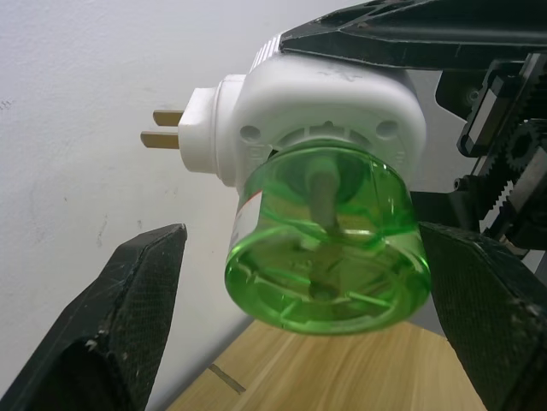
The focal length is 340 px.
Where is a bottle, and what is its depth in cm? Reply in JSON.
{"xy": [321, 273], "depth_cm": 8.0}
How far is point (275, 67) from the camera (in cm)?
8.3
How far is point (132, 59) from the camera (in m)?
0.19
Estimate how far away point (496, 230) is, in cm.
10.6
